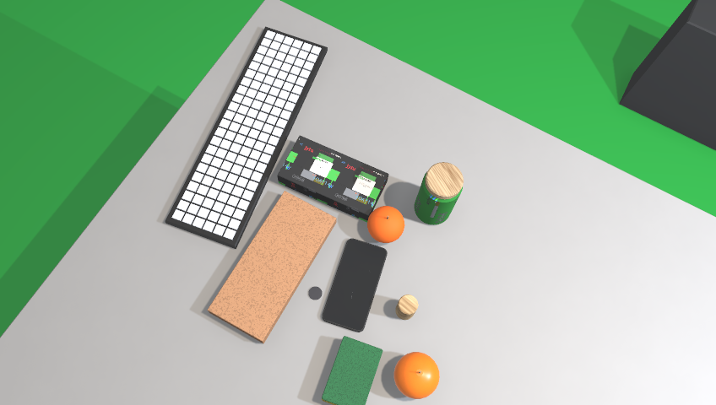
Seen from the camera, the box at (273, 267) lies at a depth of 41.3 in.
The cylinder at (406, 307) lies at a distance from the box at (273, 267) of about 9.0 in.
The real-world distance between the jar at (438, 193) and the point at (197, 193) is approximately 16.4 in.
